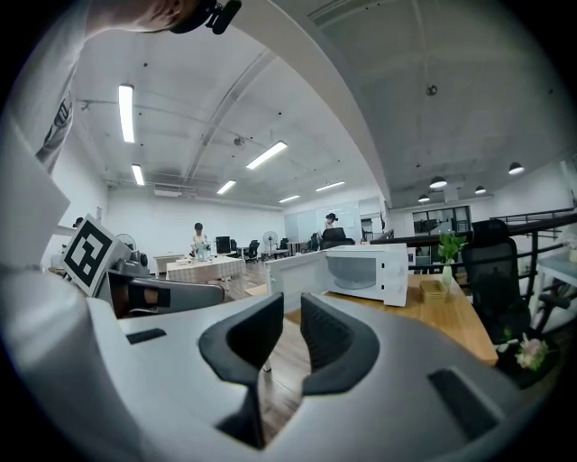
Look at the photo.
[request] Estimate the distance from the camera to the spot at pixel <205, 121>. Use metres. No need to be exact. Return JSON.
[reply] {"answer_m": 1.7}
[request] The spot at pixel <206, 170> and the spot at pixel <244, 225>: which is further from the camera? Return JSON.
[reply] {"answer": "spot at pixel <244, 225>"}
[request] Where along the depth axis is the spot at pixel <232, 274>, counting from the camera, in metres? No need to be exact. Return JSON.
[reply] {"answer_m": 2.1}
